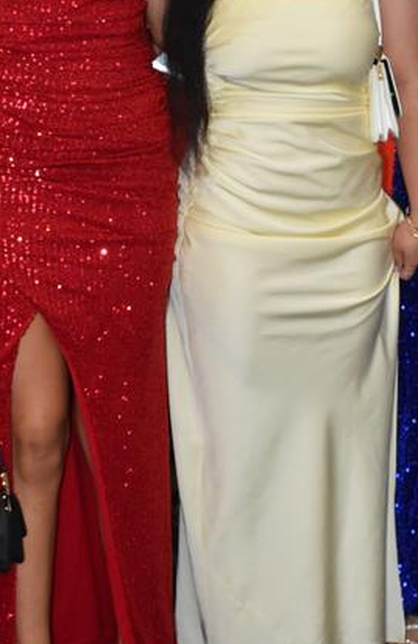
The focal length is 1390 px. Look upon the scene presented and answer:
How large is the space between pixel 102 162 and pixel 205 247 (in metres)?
0.29

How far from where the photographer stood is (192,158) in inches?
104

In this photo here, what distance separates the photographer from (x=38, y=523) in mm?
2667

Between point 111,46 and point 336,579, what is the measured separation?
1.16 metres

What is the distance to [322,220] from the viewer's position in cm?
263

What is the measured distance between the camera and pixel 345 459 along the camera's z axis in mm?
2772

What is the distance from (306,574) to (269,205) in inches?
28.8

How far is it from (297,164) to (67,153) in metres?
0.43

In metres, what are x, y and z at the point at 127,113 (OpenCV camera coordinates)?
(-0.15, -0.37, 2.46)

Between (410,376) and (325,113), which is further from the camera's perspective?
(410,376)

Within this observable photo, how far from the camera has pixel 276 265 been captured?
8.56 ft

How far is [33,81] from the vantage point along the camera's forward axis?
2.38m

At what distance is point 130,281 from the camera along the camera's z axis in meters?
2.56

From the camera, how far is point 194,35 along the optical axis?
8.31 ft

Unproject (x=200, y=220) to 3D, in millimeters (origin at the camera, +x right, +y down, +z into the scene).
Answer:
(-17, -193, 2651)

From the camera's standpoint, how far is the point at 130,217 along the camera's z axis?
2.52 metres

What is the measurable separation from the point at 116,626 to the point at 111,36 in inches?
49.0

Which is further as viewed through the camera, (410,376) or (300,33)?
(410,376)

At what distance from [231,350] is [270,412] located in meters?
0.15

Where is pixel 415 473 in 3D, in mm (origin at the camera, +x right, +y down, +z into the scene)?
(449, 326, 3058)
